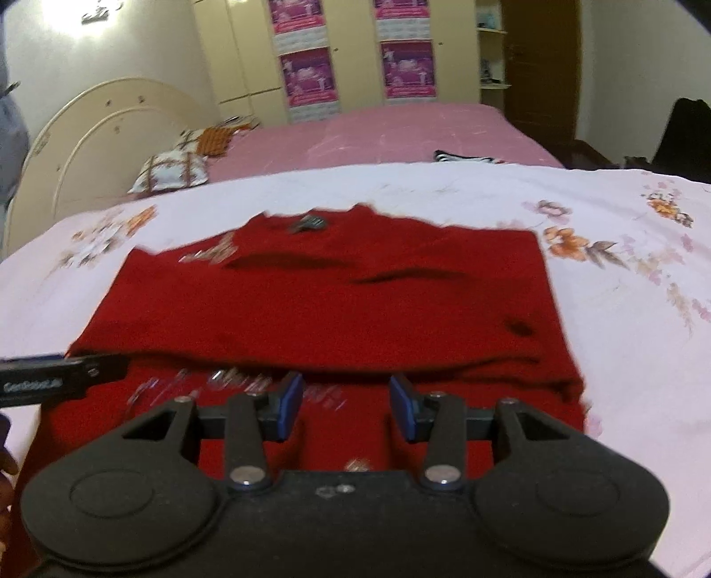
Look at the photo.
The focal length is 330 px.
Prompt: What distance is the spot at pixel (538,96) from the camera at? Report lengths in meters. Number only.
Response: 2.140

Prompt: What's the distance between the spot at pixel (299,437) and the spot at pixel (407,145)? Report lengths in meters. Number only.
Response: 1.155

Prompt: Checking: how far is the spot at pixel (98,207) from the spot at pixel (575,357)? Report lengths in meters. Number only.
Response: 1.676

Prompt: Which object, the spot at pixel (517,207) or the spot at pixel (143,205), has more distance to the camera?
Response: spot at pixel (143,205)

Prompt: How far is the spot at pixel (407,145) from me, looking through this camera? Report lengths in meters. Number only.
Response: 1.096

